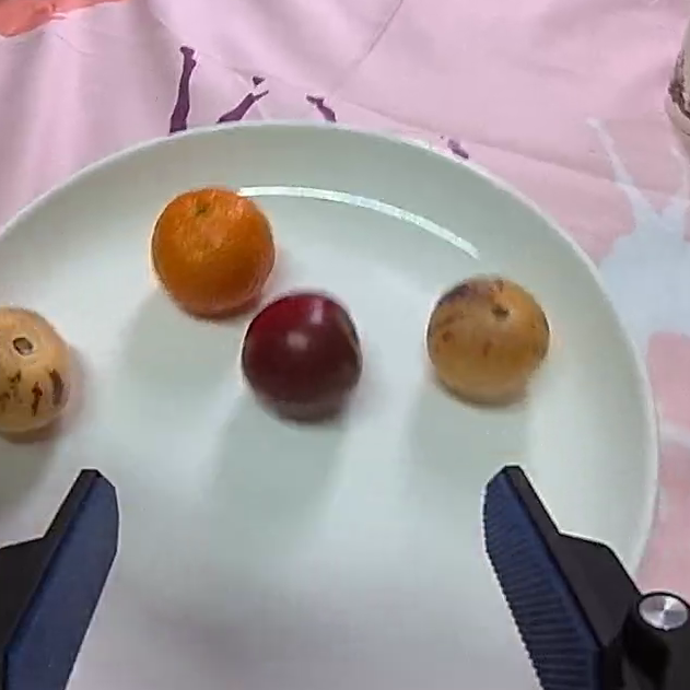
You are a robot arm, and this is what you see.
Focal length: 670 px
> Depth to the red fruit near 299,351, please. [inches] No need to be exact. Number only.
8
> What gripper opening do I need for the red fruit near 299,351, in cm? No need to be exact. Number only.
4
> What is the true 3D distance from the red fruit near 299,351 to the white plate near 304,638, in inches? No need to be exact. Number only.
4
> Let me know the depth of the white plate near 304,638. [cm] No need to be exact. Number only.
19
